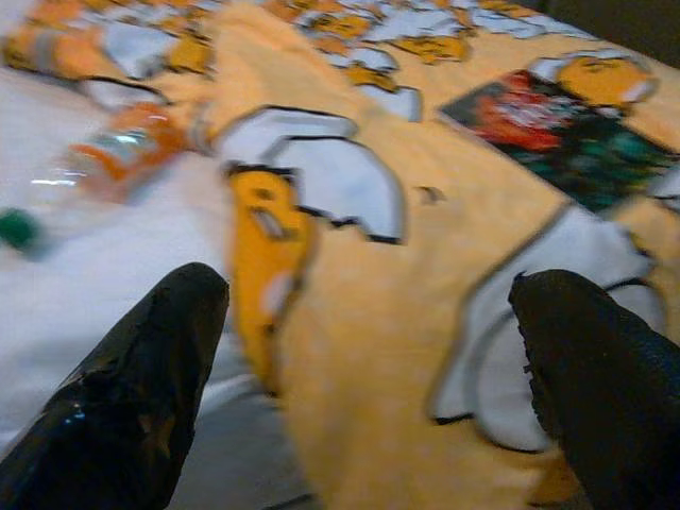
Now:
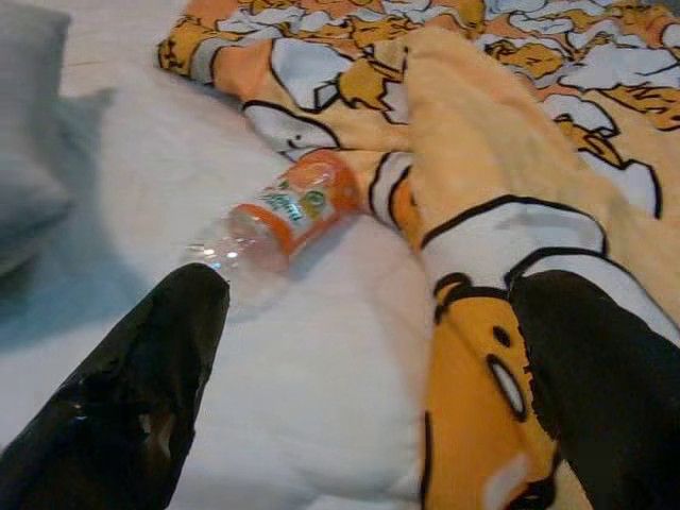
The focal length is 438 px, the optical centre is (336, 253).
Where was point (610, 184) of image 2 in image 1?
[375, 101]
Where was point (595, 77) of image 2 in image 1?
[389, 33]
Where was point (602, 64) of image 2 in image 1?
[398, 24]
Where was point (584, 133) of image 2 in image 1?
[370, 72]
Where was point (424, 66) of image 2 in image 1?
[228, 31]
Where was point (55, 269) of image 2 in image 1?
out of view
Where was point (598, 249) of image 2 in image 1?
[343, 135]
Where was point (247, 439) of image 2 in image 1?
[92, 309]
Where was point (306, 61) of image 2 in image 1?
[135, 40]
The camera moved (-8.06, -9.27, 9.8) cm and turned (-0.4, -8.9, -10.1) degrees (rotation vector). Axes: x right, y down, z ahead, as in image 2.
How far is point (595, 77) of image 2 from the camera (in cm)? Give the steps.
Match in image 1: (389, 33)
Lens distortion: small
Corrected for the turn = (389, 33) rotated by (0.4, 8.9, 10.1) degrees = (500, 40)
Shift in x = 500 − 595 = -95 px
Pixels from centre = 500 − 336 = 164 px
Depth = (focal length × move right − pixels from centre × move ahead) ÷ shift = (438 × (-8.06) − 164 × 9.8) ÷ (-95) = (-3530.28 − 1607.2) ÷ (-95) = -5137.48 ÷ (-95) = 54.1 cm
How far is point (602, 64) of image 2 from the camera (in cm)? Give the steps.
Match in image 1: (398, 24)
Lens distortion: small
Corrected for the turn = (398, 24) rotated by (0.4, 8.9, 10.1) degrees = (512, 31)
Shift in x = 512 − 602 = -90 px
Pixels from centre = 512 − 336 = 176 px
Depth = (focal length × move right − pixels from centre × move ahead) ÷ shift = (438 × (-8.06) − 176 × 9.8) ÷ (-90) = (-3530.28 − 1724.8) ÷ (-90) = -5255.08 ÷ (-90) = 58.4 cm
